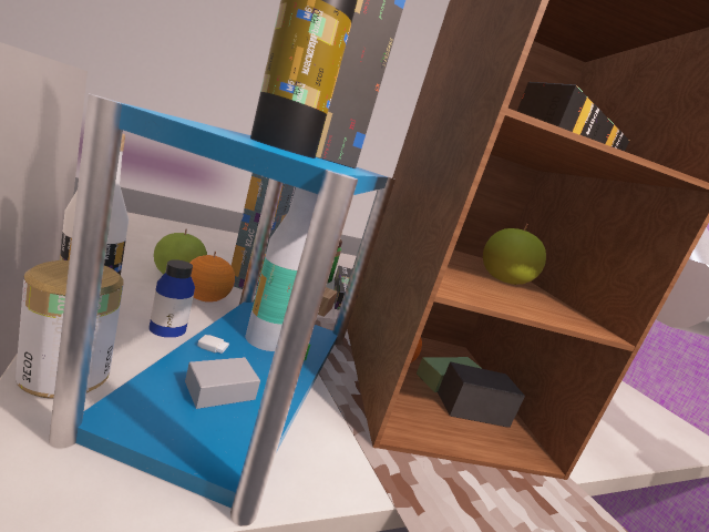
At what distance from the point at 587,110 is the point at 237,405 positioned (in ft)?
1.469

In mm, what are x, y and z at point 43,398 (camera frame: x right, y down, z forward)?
(-279, 119, 352)

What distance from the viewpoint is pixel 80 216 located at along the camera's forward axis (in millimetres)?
261

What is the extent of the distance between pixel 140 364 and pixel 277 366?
25.9 cm

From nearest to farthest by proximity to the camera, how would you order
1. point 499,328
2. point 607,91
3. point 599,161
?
1. point 599,161
2. point 607,91
3. point 499,328

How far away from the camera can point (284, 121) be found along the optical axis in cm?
32.3

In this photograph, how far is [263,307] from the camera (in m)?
0.495

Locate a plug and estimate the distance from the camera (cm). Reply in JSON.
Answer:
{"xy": [213, 344], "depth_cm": 46.8}

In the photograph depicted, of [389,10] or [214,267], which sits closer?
[389,10]

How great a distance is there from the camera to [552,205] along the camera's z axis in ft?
2.004

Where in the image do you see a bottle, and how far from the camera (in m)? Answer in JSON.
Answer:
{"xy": [279, 272], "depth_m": 0.480}

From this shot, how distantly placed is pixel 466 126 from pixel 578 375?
33.0 centimetres

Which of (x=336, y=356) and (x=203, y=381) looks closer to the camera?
(x=203, y=381)

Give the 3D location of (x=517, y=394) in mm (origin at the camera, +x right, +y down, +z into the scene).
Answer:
(213, 167, 511)

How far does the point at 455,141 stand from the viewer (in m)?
0.409

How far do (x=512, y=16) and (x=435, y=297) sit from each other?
10.36 inches

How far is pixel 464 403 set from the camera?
50.5 centimetres

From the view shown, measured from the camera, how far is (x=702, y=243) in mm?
534

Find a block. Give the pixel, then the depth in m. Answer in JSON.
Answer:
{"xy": [480, 395], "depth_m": 0.504}

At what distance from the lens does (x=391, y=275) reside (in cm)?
50.9
